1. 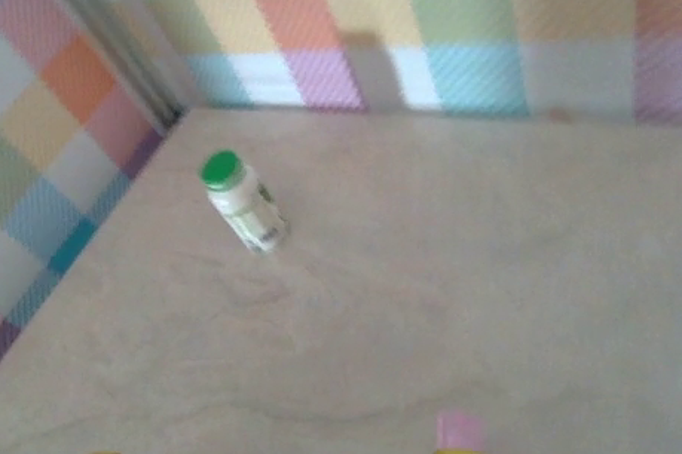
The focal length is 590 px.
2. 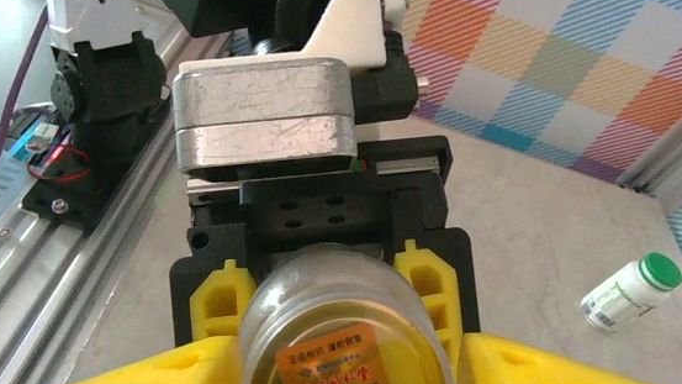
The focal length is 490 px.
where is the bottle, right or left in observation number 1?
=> left
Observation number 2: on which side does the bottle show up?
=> right
